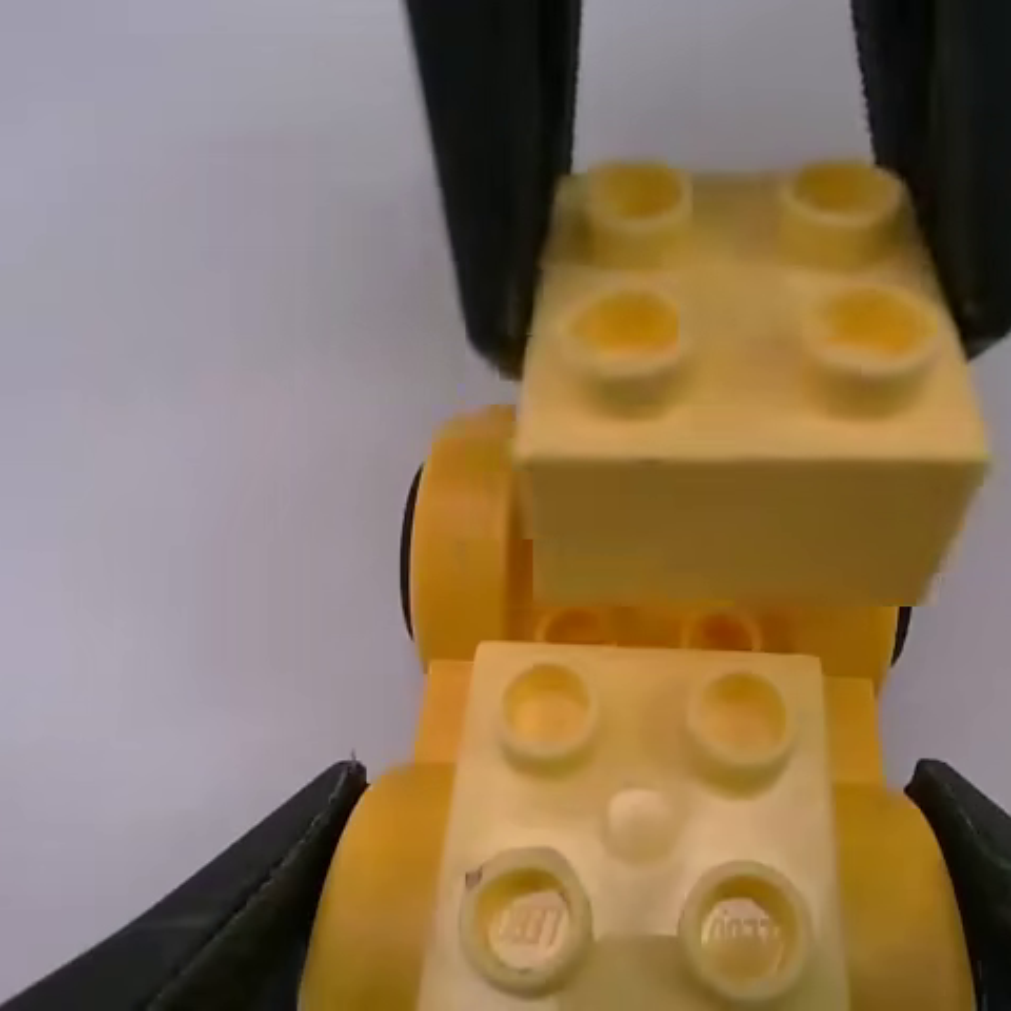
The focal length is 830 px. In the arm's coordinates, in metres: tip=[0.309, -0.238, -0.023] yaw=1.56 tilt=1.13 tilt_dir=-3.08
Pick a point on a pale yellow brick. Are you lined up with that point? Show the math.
Pale yellow brick: at (643, 727)
Where the gripper would land if it went straight down: (622, 812)
Gap right in the picture ~ 0.007 m
Gap up in the picture ~ -0.002 m
Picture right, in the arm's axes = (cos(yaw), sin(yaw)) = (cos(1.56), sin(1.56)) = (0.011, 1.000)
Picture up, in the arm's axes = (-sin(yaw), cos(yaw)) = (-1.000, 0.011)
Move = gap right * picture right + gap up * picture up = 0.007 * (0.011, 1.000) + (-0.002) * (-1.000, 0.011) = (0.002, 0.007) m
Goal = tip + move = (0.309, -0.238) + (0.002, 0.007) = (0.311, -0.231) m
Length of the move = sqrt(0.002**2 + 0.007**2) = 0.007 m
Lined up (within 0.02 m)? 0.007 < 0.02, so yes
